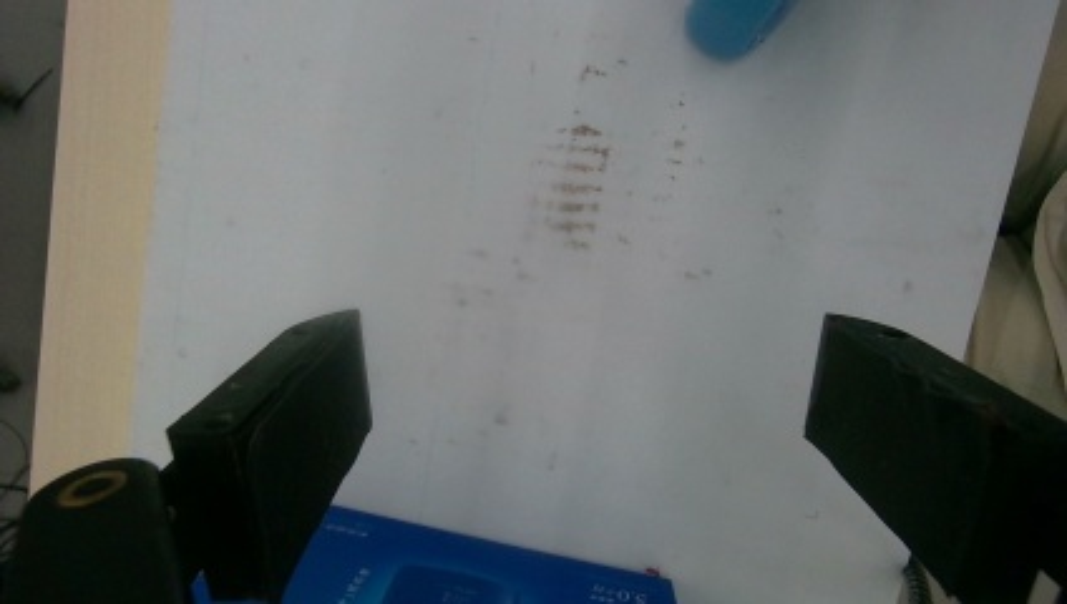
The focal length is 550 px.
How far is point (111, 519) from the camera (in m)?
0.054
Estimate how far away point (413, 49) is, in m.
0.319
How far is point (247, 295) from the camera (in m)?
0.344
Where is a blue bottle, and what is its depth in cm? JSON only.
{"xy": [728, 23], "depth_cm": 26.4}
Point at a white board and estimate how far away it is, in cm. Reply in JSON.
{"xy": [595, 207], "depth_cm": 31.9}
